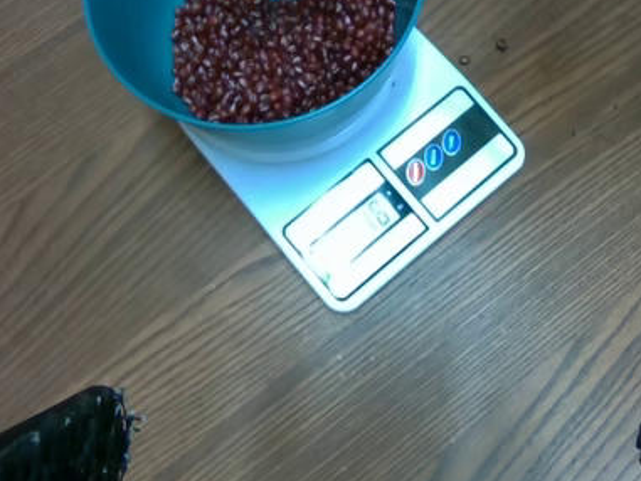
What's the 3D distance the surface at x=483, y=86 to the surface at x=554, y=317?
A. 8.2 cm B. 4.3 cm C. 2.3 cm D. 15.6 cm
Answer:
D
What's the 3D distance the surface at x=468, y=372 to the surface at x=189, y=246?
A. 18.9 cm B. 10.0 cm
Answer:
A
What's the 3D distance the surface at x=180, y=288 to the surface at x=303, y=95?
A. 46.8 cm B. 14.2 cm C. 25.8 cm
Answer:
B
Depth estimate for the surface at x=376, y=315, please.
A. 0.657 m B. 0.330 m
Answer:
B
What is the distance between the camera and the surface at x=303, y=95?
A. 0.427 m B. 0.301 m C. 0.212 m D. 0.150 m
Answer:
B
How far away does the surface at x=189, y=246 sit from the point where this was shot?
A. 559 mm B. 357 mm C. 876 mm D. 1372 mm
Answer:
B
